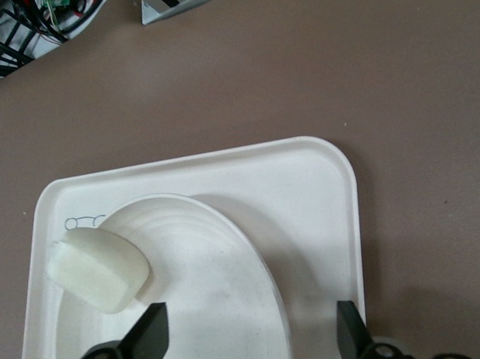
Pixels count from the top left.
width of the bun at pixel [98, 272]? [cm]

approx. 6.0 cm

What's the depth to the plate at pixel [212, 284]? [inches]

approx. 8.4 in

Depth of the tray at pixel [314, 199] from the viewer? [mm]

approx. 198 mm

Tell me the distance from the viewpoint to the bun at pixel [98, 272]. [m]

approx. 0.207 m

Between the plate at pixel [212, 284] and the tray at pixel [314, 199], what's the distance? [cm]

approx. 8.7 cm

